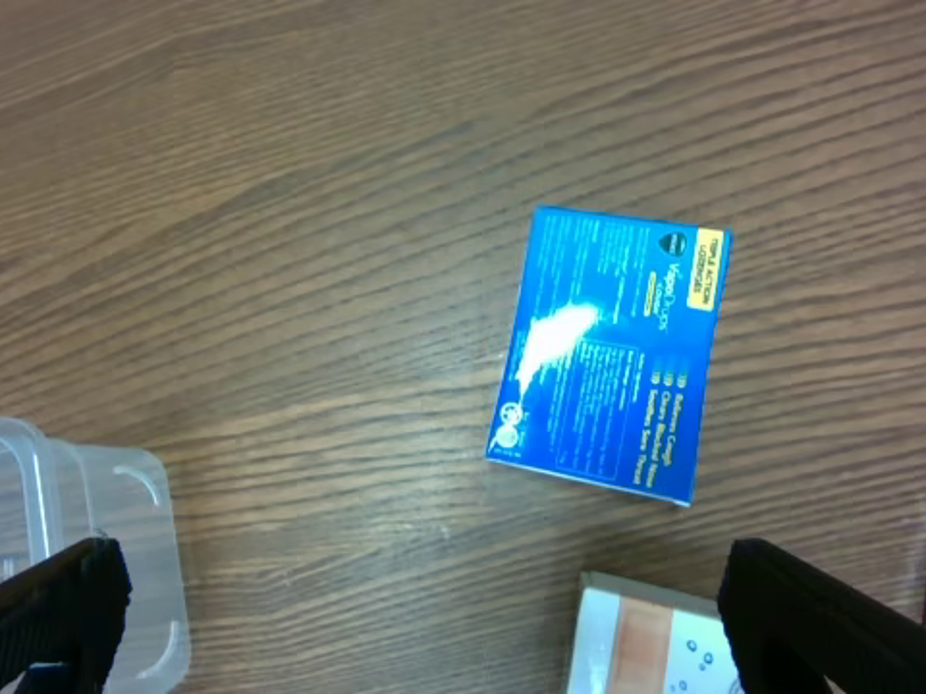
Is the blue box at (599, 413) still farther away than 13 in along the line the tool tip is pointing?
No.

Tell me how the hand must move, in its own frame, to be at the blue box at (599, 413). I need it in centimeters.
7 to the right; 6 down; 15 forward

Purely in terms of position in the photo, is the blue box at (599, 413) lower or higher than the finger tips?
Higher.

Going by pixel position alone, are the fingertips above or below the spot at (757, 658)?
Above.

